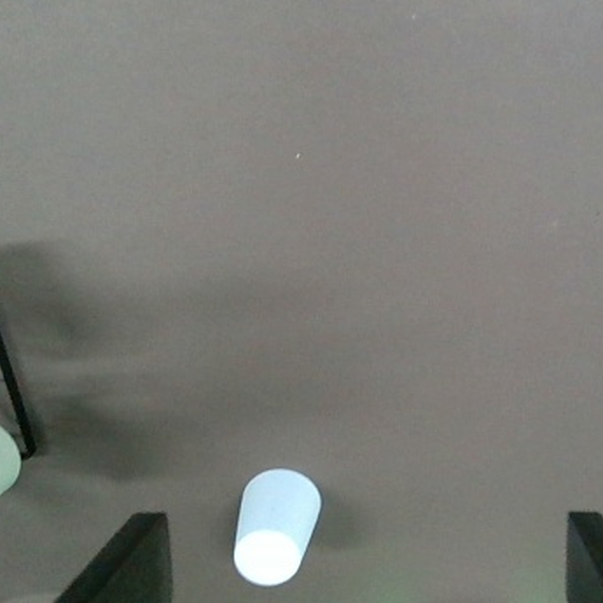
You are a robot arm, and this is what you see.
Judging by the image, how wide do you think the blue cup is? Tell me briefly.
About 0.067 m, judging by the image.

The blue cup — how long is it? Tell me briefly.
0.104 m, roughly.

